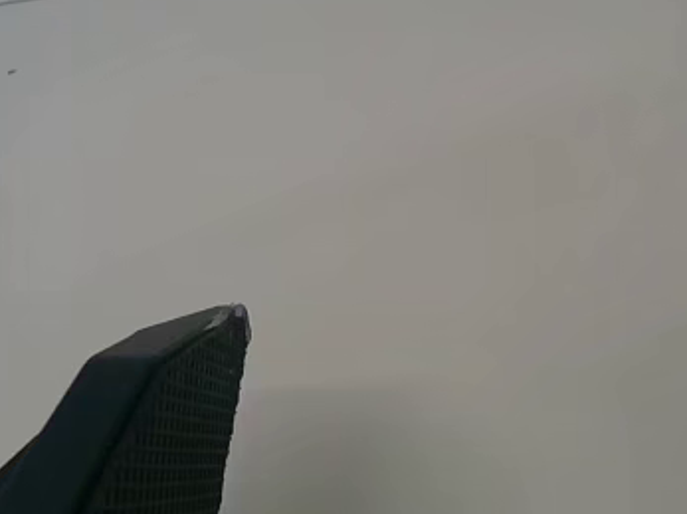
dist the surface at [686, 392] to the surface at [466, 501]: 1.3 inches.
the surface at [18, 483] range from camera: 2.6 inches.
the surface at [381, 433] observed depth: 4.1 inches.
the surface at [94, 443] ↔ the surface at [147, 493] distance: 0.3 inches.
